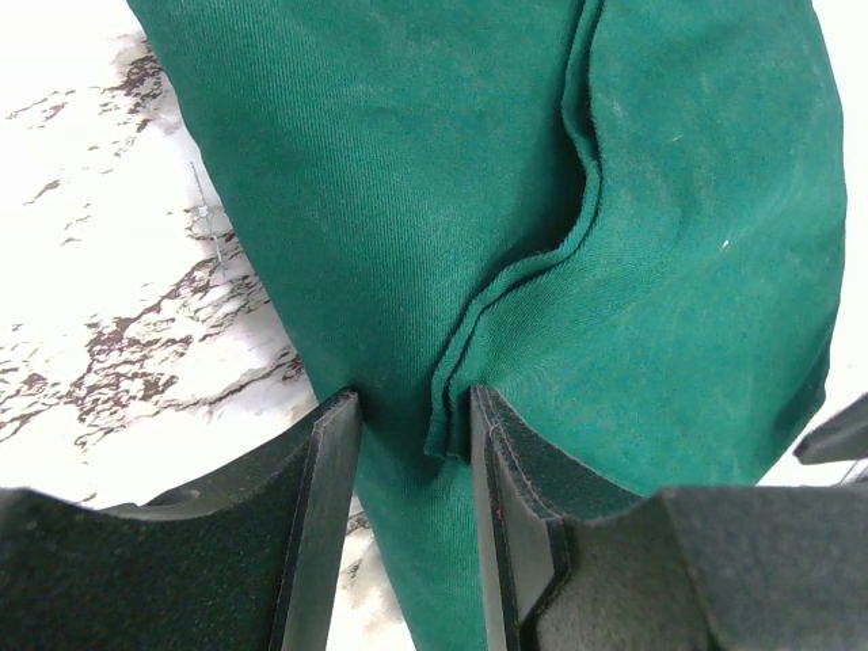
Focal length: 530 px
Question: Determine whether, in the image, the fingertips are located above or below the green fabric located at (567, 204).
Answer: below

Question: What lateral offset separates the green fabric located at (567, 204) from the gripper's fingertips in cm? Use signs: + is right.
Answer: +4.4

